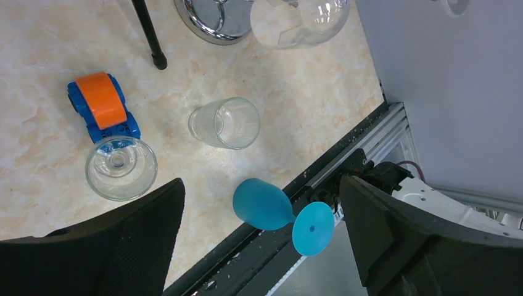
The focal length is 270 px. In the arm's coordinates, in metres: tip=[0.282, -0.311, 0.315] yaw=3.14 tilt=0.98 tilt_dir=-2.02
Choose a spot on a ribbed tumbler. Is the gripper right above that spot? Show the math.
Ribbed tumbler: pixel (225, 124)
Spot straight below the gripper: (156, 157)
Offset right in the picture ≈ 0.060 m
Offset up in the picture ≈ 0.045 m
Picture right, in the arm's axes = (cos(yaw), sin(yaw)) = (cos(3.14), sin(3.14)) = (-1.000, 0.002)
Picture up, in the arm's axes = (-sin(yaw), cos(yaw)) = (-0.002, -1.000)
Move = offset right × picture right + offset up × picture up = 0.060 × (-1.000, 0.002) + 0.045 × (-0.002, -1.000) = (-0.060, -0.045) m
Target = tip + move = (0.282, -0.311) + (-0.060, -0.045) = (0.222, -0.356) m
Length of the move = √((-0.060)² + (-0.045)²) = 0.075 m
Lined up (within 0.02 m)? 0.075 ≥ 0.02, so no
